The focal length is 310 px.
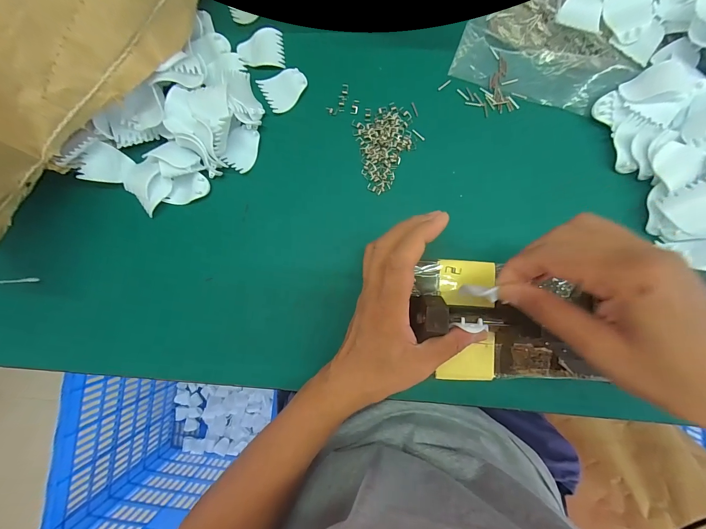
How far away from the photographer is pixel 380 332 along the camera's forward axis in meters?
0.23

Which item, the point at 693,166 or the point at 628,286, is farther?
the point at 693,166

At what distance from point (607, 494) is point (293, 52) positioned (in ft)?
2.60

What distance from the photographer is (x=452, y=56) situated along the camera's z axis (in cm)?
31.2

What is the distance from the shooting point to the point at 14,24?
22.3cm

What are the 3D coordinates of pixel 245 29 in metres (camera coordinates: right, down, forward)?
(-0.112, -0.245, 0.325)

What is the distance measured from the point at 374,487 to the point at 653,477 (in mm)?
565

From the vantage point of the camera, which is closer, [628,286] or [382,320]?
[628,286]

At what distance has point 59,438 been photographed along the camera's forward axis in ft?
2.07

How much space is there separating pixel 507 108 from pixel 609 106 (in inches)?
3.41

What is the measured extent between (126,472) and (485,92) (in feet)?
3.74

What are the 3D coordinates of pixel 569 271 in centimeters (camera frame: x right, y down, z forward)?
(12.4, 0.4, 17.8)

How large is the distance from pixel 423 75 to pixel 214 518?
447 mm

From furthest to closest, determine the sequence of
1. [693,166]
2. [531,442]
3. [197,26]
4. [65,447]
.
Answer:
1. [65,447]
2. [531,442]
3. [197,26]
4. [693,166]

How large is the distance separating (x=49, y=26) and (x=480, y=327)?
397 mm

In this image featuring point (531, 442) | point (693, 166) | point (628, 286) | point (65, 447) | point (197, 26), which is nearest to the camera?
point (628, 286)

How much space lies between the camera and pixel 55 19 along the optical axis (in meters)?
0.23

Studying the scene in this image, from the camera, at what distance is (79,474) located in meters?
0.69

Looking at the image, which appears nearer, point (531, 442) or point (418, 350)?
point (418, 350)

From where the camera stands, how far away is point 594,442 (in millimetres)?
574

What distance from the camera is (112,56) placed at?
0.832 ft

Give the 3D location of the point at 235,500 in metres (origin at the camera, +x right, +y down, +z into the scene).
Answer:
(-0.097, 0.195, 0.257)

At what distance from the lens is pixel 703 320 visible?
0.486ft
